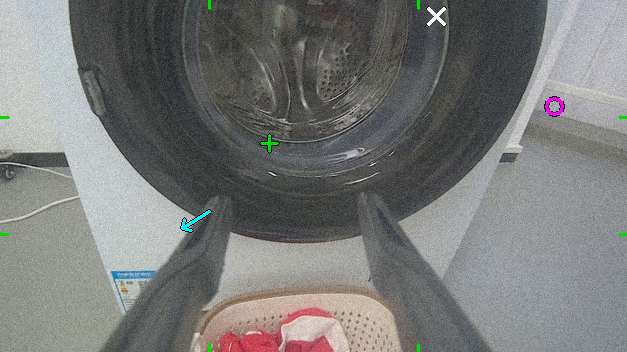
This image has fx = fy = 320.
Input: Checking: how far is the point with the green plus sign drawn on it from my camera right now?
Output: 46 cm.
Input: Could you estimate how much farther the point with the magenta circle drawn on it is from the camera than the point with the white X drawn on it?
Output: 130 cm.
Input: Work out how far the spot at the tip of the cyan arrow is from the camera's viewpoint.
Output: 47 cm.
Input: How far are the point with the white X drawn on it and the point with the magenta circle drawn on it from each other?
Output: 173 cm.
